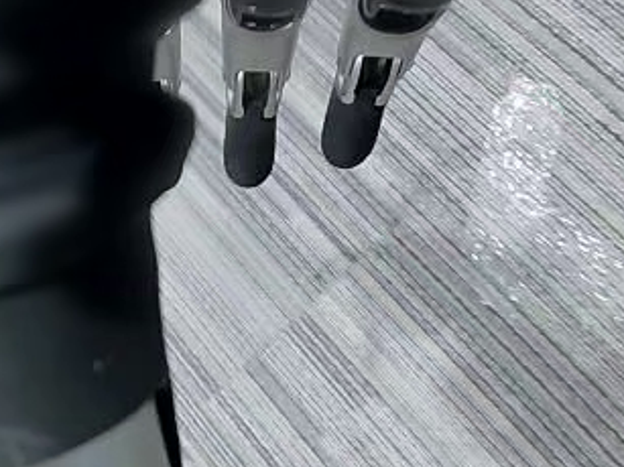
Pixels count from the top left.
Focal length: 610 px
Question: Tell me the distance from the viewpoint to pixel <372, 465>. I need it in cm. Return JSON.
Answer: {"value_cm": 60.5}

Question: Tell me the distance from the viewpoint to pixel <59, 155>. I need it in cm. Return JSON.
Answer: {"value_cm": 5.0}

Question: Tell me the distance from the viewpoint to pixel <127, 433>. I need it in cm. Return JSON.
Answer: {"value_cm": 7.0}

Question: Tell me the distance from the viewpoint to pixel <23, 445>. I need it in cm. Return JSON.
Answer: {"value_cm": 6.3}

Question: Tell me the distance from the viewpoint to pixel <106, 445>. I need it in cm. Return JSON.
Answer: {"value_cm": 6.9}

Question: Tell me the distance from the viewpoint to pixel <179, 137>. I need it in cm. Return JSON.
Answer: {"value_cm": 6.1}

